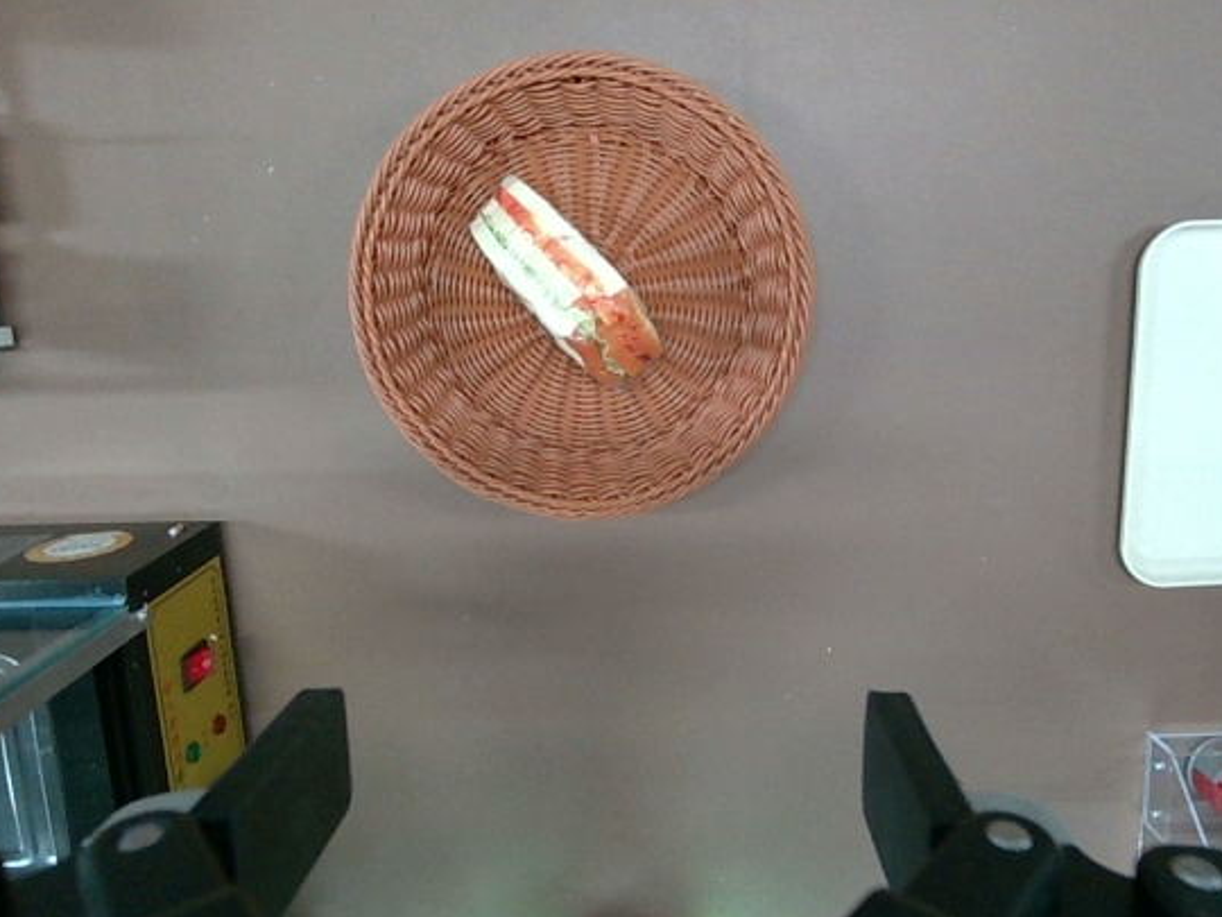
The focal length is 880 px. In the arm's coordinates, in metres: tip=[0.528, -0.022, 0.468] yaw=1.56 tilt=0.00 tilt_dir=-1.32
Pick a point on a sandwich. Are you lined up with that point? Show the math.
Sandwich: pixel (564, 279)
Spot straight below the gripper: (658, 391)
Offset right in the image ~ -0.051 m
Offset up in the image ~ 0.077 m
Image right, in the arm's axes = (cos(yaw), sin(yaw)) = (cos(1.56), sin(1.56)) = (0.011, 1.000)
Image up, in the arm's axes = (-sin(yaw), cos(yaw)) = (-1.000, 0.011)
Move = offset right * image right + offset up * image up = -0.051 * (0.011, 1.000) + 0.077 * (-1.000, 0.011) = (-0.078, -0.050) m
Goal = tip + move = (0.528, -0.022) + (-0.078, -0.050) = (0.450, -0.072) m
Length of the move = sqrt((-0.078)**2 + (-0.050)**2) = 0.093 m
Lined up (within 0.02 m)? 0.093 >= 0.02, so no
